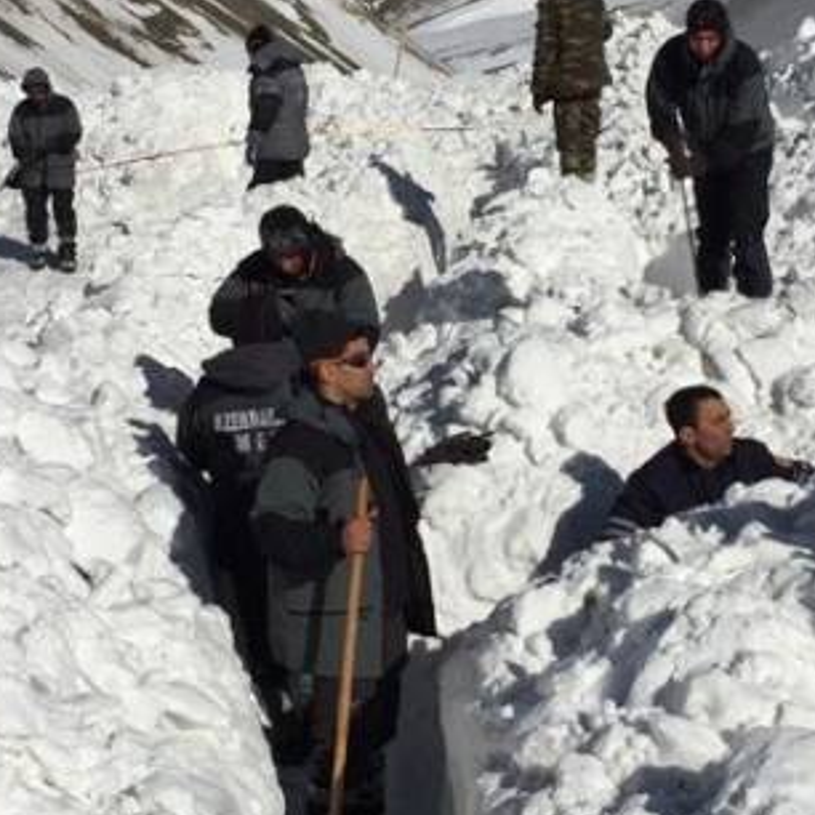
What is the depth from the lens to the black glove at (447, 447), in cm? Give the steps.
Edges: (413, 462), (488, 458)
True size across the view ≈ 35.2 cm
Apparent size = sqrt((488 - 413)^2 + (462 - 458)^2) = 75 px
Focal length ≈ 1560 px
Distance = focal length * true size / apparent size = 1560 * 35.2 / 75 = 732.2 cm
